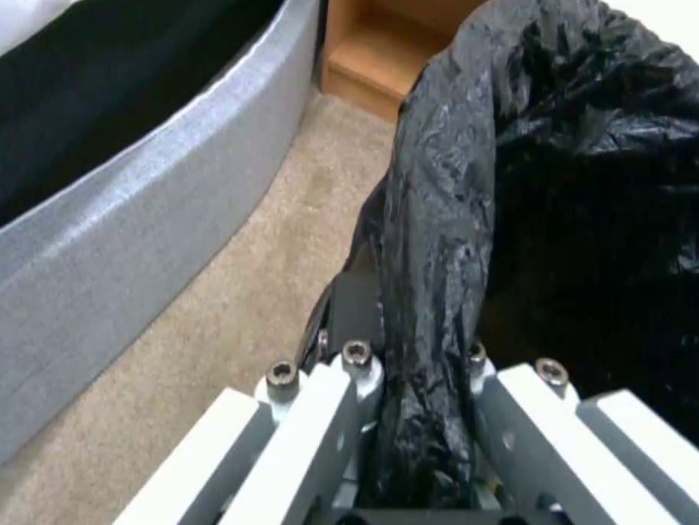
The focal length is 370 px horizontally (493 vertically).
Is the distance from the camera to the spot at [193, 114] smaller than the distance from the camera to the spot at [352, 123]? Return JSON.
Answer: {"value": true}
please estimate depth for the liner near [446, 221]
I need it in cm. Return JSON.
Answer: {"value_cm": 10.7}
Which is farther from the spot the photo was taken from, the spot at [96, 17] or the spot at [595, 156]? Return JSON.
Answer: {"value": "spot at [96, 17]"}
